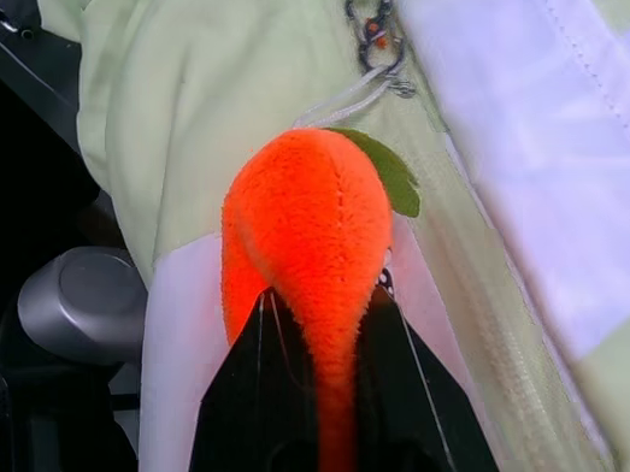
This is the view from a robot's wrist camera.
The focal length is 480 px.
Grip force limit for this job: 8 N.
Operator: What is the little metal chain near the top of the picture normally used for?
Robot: It is normally used for linking or hanging things, such as a charm.
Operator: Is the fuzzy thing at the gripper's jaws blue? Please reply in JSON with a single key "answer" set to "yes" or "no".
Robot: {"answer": "no"}
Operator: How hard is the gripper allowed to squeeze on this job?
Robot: The gripper may squeeze with a force of up to 8 N.
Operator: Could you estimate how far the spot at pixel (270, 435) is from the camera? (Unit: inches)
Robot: Approx. 2.3 inches.
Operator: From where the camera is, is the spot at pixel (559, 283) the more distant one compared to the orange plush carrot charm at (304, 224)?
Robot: Yep.
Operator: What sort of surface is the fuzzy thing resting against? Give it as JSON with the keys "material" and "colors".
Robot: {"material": "fabric", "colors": ["pale green", "white"]}
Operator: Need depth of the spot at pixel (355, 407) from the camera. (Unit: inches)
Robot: Approx. 2.7 inches.
